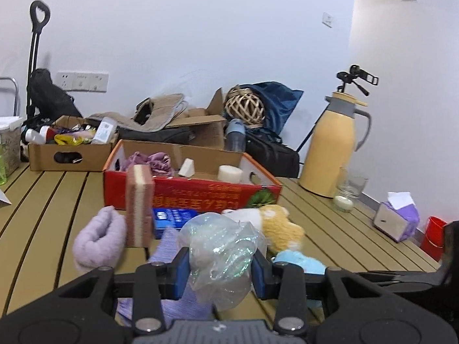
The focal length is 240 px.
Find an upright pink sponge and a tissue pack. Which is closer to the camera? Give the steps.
Upright pink sponge: at (140, 203), depth ≈ 29.0 cm
Tissue pack: at (396, 216), depth ≈ 48.0 cm
Depths: 29.0 < 48.0
Closer: upright pink sponge
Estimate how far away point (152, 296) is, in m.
0.076
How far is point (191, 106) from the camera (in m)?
1.069
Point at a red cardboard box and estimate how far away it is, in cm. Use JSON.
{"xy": [191, 196], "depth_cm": 40.8}
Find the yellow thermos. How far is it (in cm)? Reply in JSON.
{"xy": [334, 144], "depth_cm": 61.4}
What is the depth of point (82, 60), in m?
0.836
